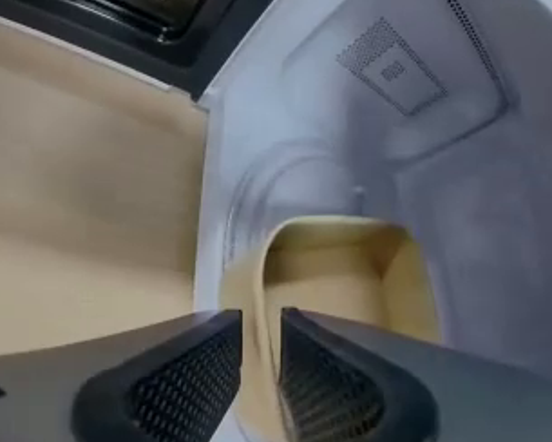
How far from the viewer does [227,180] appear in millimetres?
183

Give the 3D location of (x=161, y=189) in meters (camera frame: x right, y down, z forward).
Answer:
(-0.086, -0.022, 0.194)

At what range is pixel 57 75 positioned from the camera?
0.157m

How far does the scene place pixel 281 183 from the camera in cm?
21.0

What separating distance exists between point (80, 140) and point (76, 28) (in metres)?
0.089

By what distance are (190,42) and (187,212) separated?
0.427 ft

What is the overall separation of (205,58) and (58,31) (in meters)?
0.122

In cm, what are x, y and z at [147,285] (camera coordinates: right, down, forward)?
(-8.4, 4.4, 17.1)

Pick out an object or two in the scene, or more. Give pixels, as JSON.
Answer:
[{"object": "tan container", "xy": [355, 269]}]

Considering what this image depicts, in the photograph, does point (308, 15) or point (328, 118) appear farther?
point (328, 118)

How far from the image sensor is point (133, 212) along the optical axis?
0.580ft

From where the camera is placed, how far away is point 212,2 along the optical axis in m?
0.143

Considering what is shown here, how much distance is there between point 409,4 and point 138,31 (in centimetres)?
19.7

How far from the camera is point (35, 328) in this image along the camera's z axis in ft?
0.402

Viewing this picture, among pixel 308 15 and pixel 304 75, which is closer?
pixel 308 15

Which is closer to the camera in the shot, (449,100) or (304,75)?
(304,75)

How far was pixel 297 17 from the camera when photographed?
5.74 inches

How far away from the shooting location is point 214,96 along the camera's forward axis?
213 millimetres
